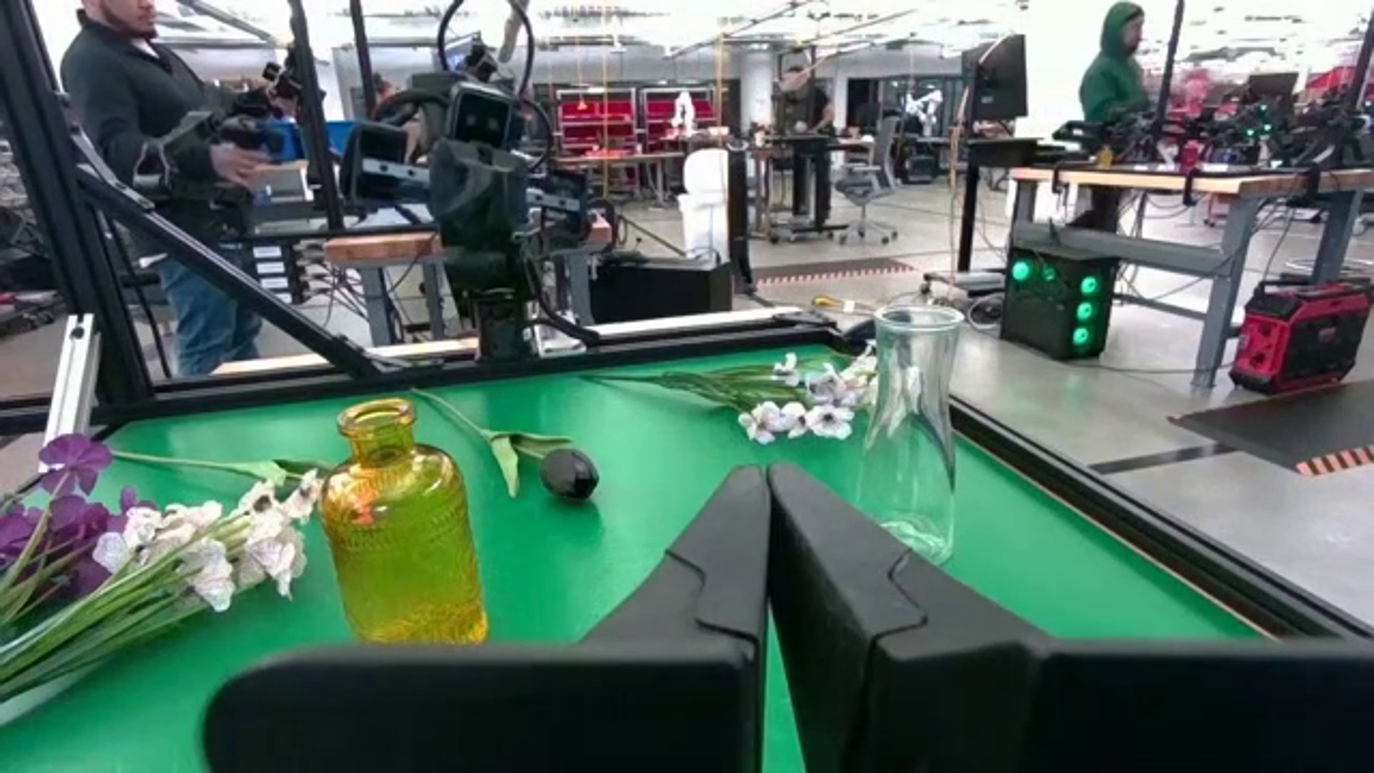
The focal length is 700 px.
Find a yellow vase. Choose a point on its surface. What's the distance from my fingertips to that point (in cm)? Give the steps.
Where the fingertips would meet: pixel (752, 500), depth: about 10.9 cm
Yellow vase: pixel (398, 529), depth: about 32.0 cm
Forward = object depth - fingertip depth = 32.0 - 10.9 = 21.1 cm
Right of the fingertips: about -14.3 cm
Down from the fingertips: about 5.0 cm
Straight-line distance = sqrt(forward^2 + right^2 + down^2) = sqrt(21.1^2 + (-14.3)^2 + 5.0^2) = 26.0 cm
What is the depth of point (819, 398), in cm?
64.3
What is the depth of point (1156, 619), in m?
0.362
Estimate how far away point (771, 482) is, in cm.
9.7
